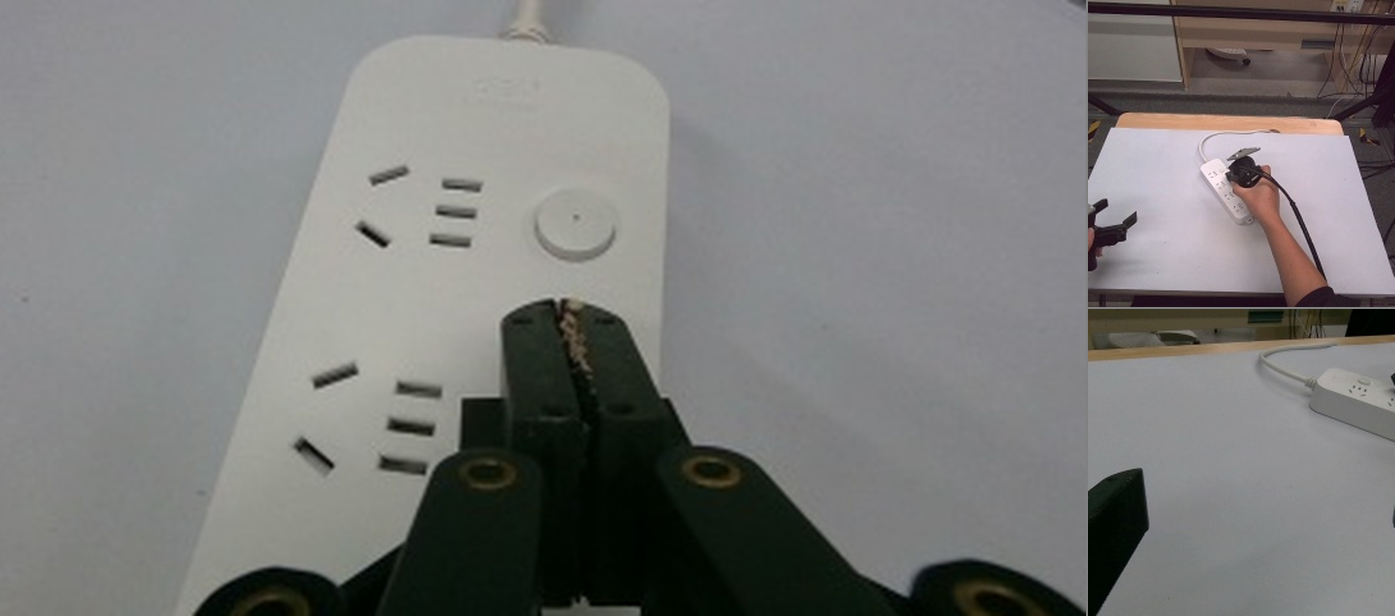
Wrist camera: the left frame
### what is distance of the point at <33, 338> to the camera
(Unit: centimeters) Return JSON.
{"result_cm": 14.7}

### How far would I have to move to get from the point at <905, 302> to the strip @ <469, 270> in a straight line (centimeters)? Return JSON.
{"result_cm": 10.1}

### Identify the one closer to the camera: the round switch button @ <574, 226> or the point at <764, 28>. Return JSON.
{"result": "round switch button @ <574, 226>"}

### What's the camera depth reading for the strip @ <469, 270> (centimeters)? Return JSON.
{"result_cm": 12.3}

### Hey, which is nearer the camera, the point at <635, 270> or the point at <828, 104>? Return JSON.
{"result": "point at <635, 270>"}

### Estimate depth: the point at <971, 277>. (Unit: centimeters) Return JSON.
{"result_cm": 16.4}

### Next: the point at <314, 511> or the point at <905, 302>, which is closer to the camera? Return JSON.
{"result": "point at <314, 511>"}

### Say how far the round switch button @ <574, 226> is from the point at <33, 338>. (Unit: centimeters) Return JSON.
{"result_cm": 12.2}

